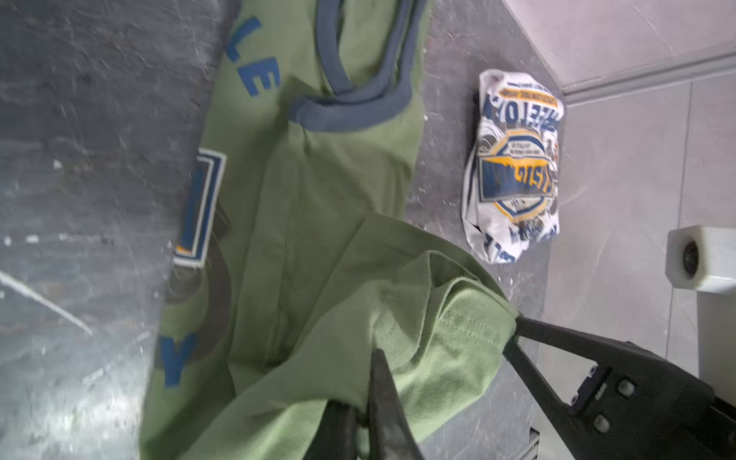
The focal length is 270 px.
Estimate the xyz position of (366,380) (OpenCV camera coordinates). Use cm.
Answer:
(0.0, 4.0, 7.7)

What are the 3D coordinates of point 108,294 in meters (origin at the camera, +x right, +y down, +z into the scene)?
(-0.139, 0.032, 0.141)

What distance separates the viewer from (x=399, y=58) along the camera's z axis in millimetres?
250

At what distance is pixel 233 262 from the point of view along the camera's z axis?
0.174 meters

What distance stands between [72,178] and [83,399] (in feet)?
0.353

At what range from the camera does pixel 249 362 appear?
7.08 inches

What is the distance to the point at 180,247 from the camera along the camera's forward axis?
0.158m

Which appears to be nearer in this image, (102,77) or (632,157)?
(102,77)

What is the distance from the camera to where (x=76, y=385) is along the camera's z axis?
0.137 m

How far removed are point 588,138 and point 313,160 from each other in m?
0.655

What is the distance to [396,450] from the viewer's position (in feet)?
0.205

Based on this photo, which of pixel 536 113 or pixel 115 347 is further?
pixel 536 113

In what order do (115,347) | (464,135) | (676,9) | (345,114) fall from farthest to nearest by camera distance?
(676,9) > (464,135) > (345,114) > (115,347)

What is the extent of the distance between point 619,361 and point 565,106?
2.128 feet

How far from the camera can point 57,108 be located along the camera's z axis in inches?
4.80

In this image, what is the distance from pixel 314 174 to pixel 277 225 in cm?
4.5

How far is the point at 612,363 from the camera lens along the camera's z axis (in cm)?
14.2

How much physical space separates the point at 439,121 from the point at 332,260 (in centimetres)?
20.5

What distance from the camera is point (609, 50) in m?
0.472

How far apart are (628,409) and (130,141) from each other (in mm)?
284

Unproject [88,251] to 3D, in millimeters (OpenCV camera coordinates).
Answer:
(-144, 10, 134)

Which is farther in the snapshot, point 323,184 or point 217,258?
point 323,184

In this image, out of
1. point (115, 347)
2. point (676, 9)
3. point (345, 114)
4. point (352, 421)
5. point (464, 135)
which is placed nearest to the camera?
point (352, 421)
